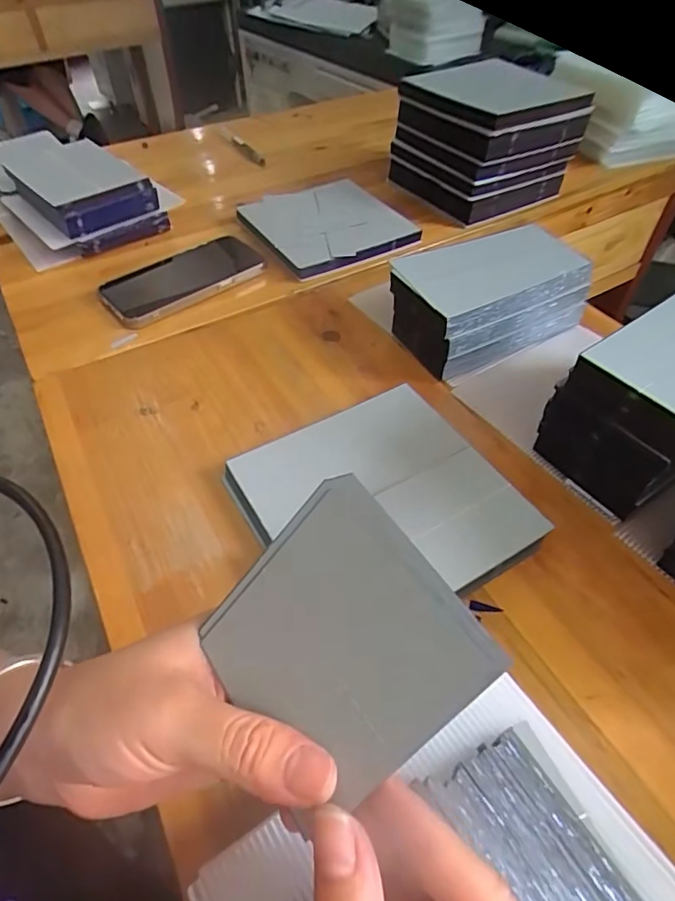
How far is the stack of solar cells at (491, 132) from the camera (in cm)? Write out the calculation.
Edges: (391, 142), (581, 141)
Physical size ≈ 22.9 cm
Size in pixels = sqrt((581 - 391)^2 + (142 - 141)^2) = 190 px
Focal length ≈ 510 px
Depth = focal length * physical size / size in pixels = 510 * 22.9 / 190 = 61.5 cm
